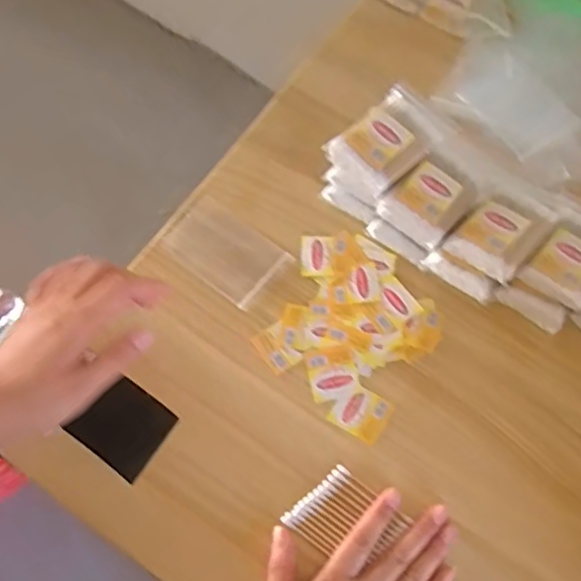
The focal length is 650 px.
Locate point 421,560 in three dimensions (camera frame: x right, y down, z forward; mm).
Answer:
(95, 195, 454)

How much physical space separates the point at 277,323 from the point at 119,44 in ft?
3.155

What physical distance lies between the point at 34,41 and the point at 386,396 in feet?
3.587

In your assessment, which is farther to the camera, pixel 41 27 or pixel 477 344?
pixel 41 27

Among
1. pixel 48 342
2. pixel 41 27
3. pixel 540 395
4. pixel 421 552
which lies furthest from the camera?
pixel 41 27

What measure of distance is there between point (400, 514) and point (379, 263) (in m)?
0.212

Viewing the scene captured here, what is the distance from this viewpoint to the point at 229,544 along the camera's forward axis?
47.2 centimetres

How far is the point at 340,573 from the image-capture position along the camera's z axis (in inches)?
17.38

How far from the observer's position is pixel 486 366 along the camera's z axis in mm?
535

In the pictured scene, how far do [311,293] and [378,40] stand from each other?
0.956 ft

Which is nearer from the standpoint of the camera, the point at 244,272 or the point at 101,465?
the point at 101,465

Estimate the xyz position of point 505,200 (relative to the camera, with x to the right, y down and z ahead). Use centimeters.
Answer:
(17.3, -7.1, 54.2)

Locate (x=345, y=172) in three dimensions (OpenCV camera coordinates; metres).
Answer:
(0.046, -0.099, 0.565)

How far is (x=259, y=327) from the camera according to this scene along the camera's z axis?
0.541 meters

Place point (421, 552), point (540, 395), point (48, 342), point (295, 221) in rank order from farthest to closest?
1. point (295, 221)
2. point (540, 395)
3. point (421, 552)
4. point (48, 342)

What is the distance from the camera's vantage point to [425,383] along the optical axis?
524mm

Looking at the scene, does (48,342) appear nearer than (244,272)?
Yes

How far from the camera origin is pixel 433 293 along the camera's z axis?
557mm

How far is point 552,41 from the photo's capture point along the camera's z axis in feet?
2.175

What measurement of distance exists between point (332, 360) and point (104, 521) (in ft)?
0.722

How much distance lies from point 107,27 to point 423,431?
1.101 metres

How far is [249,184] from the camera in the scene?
1.948 feet

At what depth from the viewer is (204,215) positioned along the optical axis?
583mm
